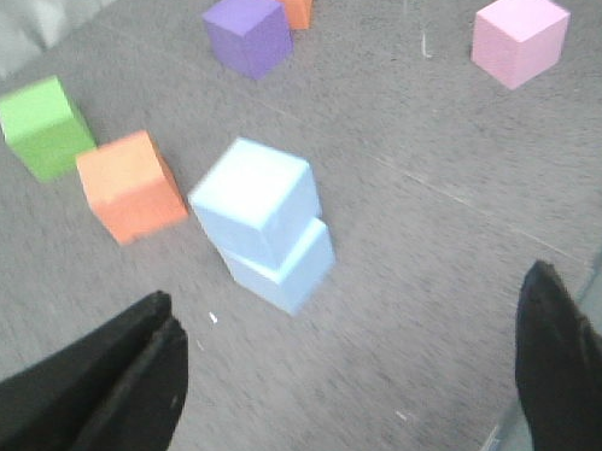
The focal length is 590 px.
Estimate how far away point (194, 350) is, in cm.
45.3
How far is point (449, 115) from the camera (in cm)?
57.7
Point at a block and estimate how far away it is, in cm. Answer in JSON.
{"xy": [521, 28], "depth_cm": 55.0}
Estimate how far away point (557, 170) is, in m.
0.53
